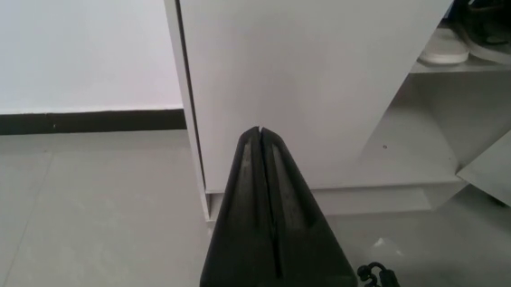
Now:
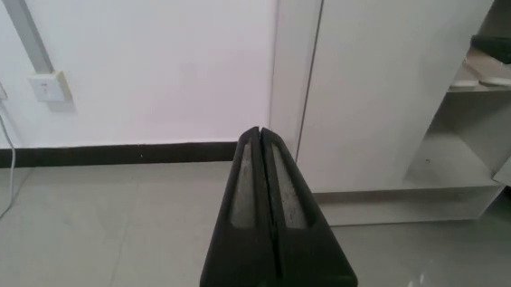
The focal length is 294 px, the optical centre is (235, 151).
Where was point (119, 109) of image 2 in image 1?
[2, 71]
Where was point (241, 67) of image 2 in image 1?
[145, 17]
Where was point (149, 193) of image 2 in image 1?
[57, 172]
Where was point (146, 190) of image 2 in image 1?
[55, 168]
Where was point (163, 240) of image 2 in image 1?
[64, 232]
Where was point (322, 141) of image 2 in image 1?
[222, 140]
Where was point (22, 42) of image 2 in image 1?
out of view
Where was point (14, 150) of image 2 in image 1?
out of view
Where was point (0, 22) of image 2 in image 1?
out of view
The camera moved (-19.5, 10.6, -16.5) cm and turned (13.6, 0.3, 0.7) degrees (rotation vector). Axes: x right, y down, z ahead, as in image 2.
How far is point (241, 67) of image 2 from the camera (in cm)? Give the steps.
In image 1: (145, 17)
Lens distortion: small
Corrected for the turn = (145, 17) rotated by (-13.6, -0.3, -0.7) degrees = (149, 95)
Shift in x = 149 - 241 = -92 px
Pixels from centre = 149 - 235 = -86 px
Depth = (focal length * move right - pixels from centre * move ahead) / shift = (294 * (-19.5) - (-86) * (-16.5)) / (-92) = (-5733 - 1419) / (-92) = -7152 / (-92) = 77.7 cm
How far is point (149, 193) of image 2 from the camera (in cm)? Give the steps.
In image 1: (57, 172)
Lens distortion: small
Corrected for the turn = (57, 172) rotated by (-13.6, -0.3, -0.7) degrees = (47, 247)
Shift in x = 47 - 149 = -102 px
Pixels from centre = 47 - 235 = -188 px
Depth = (focal length * move right - pixels from centre * move ahead) / shift = (294 * (-19.5) - (-188) * (-16.5)) / (-102) = (-5733 - 3102) / (-102) = -8835 / (-102) = 86.6 cm
